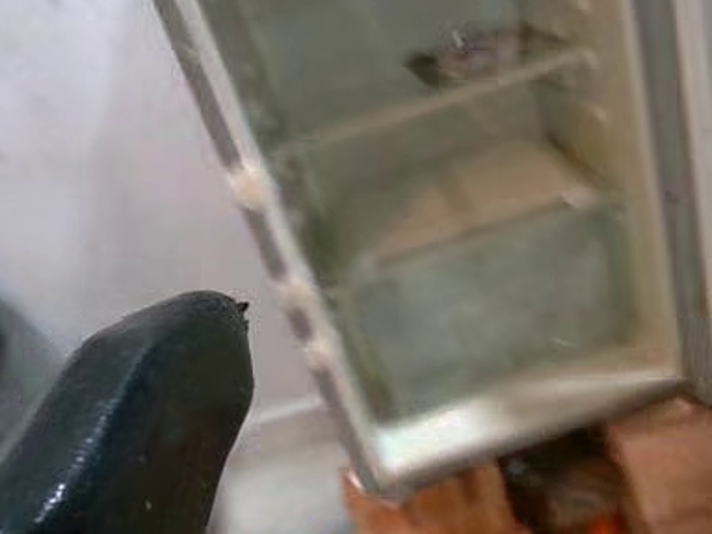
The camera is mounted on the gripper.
Prompt: Let me know the depth of the spot at pixel 527,408. [m] Round it.
Response: About 0.93 meters.

Prompt: distance camera the spot at pixel 538,25
[m] Round it.
Response: Around 0.95 meters.

Prompt: Are the camera and the spot at pixel 356,521 more than 1.6 meters apart? Write 1 for yes and 0 for no.
Response: 0

Prompt: Give me the range from the camera to the spot at pixel 699,319. [m] Round it.
Response: It's about 0.82 meters away.

Prompt: camera to the spot at pixel 489,23 distance pls
[m] Round it.
Response: That's 1.03 meters.

